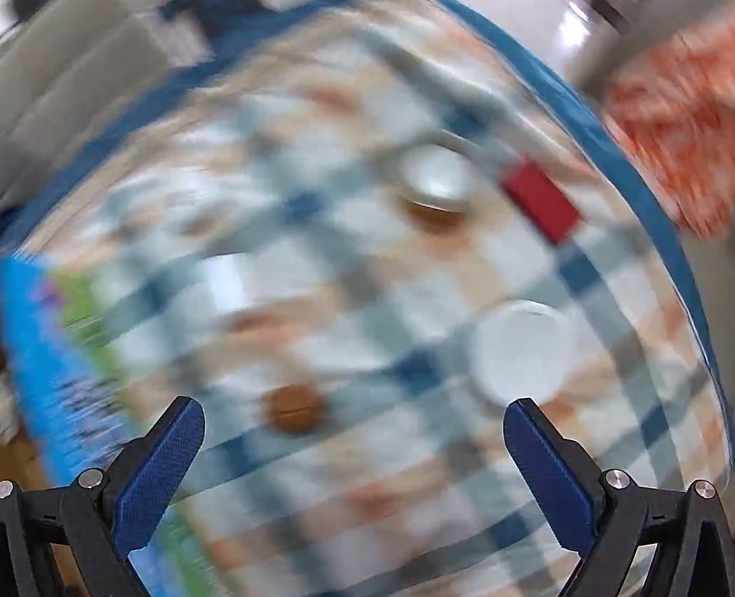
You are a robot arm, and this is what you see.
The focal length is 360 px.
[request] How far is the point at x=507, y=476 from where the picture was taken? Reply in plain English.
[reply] I'd estimate 24.9 cm.
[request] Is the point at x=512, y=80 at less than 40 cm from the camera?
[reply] Yes.
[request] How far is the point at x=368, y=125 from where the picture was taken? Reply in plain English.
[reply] Maybe 29.4 cm.
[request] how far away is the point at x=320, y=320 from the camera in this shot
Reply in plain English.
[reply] 28.1 cm from the camera.
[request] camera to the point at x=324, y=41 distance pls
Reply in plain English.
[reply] About 30.0 cm.
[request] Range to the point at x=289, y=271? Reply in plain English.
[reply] Maybe 28.7 cm.
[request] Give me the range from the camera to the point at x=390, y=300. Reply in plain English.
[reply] 27.9 cm or so.
